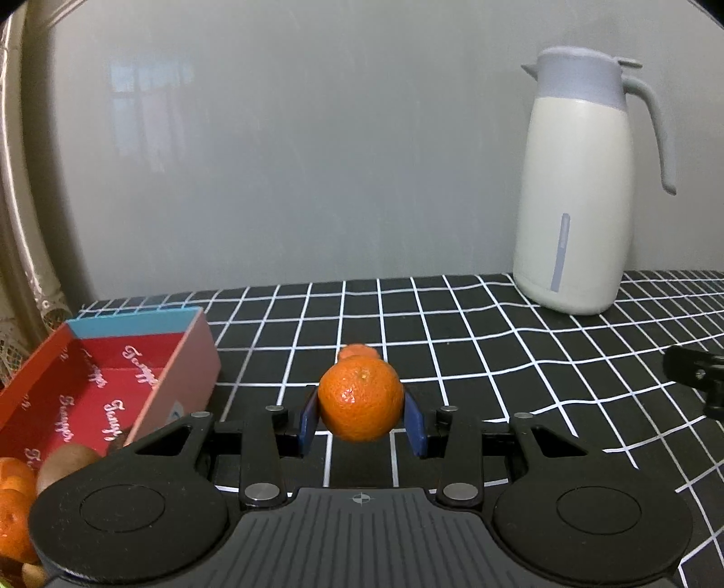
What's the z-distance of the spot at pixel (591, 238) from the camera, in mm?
approx. 252 millimeters
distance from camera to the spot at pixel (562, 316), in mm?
approx. 297 millimeters
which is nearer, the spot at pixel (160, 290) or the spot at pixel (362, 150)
the spot at pixel (362, 150)
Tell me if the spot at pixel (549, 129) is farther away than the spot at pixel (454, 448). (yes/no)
yes
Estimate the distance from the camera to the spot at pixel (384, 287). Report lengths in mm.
approx. 376 millimeters
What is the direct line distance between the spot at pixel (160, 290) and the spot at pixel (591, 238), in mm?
approx. 553 millimeters
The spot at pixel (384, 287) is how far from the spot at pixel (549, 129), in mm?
approx. 243 millimeters
